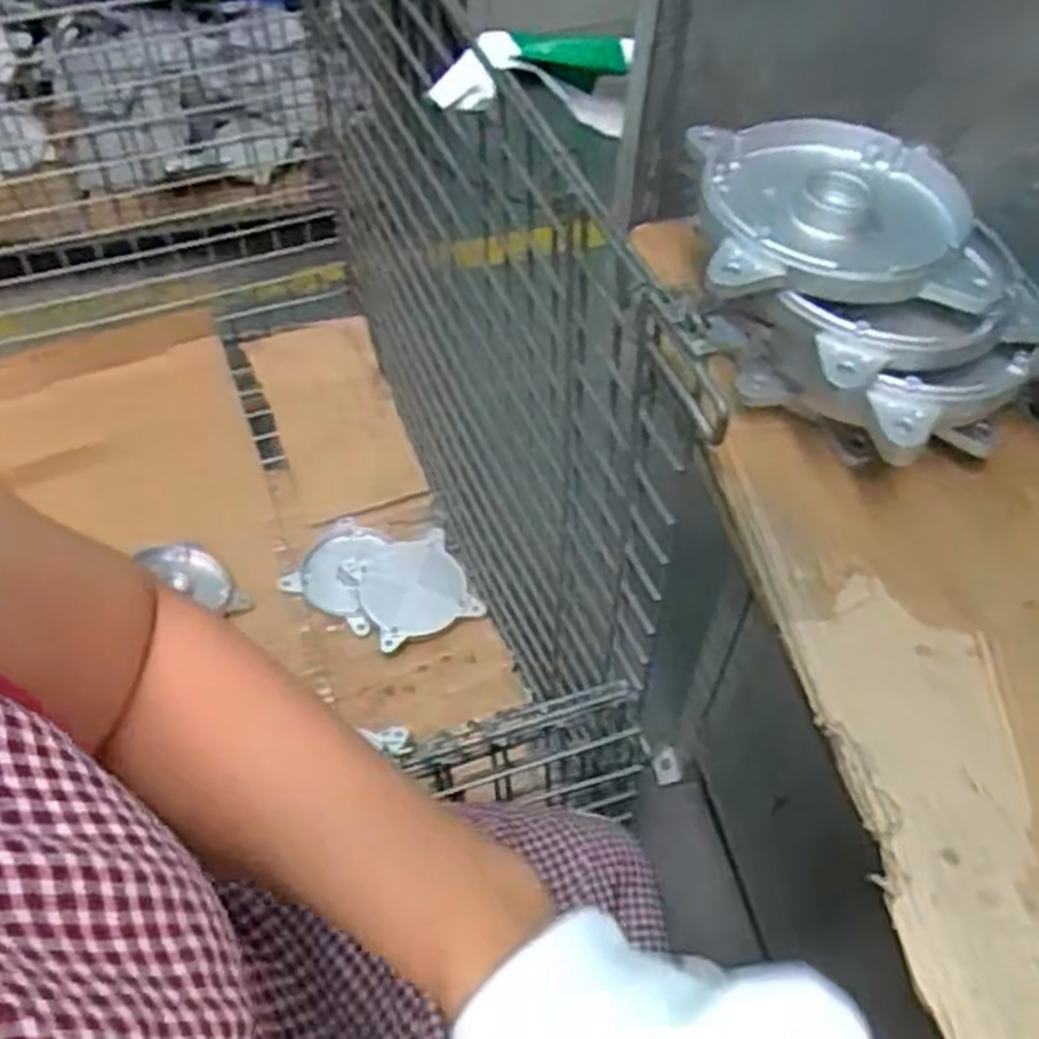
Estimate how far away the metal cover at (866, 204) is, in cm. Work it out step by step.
Endpoints: (688, 131), (1002, 295)
True span ≈ 19.3 cm
Apparent span = √((1002 − 688)² + (295 − 131)²) = 354 px
Focal length ≈ 960 px
Distance = focal length × true span ÷ apparent span = 960 × 19.3 ÷ 354 = 52.3 cm
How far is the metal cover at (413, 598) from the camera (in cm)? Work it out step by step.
Endpoints: (362, 609), (463, 568)
True span ≈ 14.4 cm
Apparent span = √((463 − 362)² + (609 − 568)²) = 109 px
Distance = focal length × true span ÷ apparent span = 960 × 14.4 ÷ 109 = 126.8 cm
